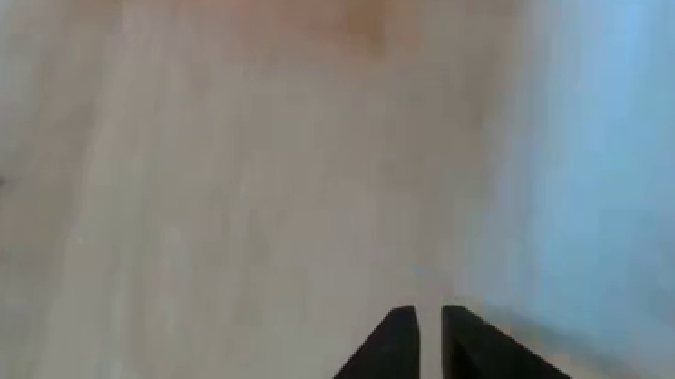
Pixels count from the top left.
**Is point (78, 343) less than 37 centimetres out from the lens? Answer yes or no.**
yes

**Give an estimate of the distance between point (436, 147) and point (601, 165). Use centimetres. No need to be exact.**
5 centimetres

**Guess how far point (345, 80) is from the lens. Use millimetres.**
190 millimetres

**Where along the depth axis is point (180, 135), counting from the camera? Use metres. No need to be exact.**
0.19 metres

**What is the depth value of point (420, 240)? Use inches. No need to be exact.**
7 inches

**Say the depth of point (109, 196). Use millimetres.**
193 millimetres

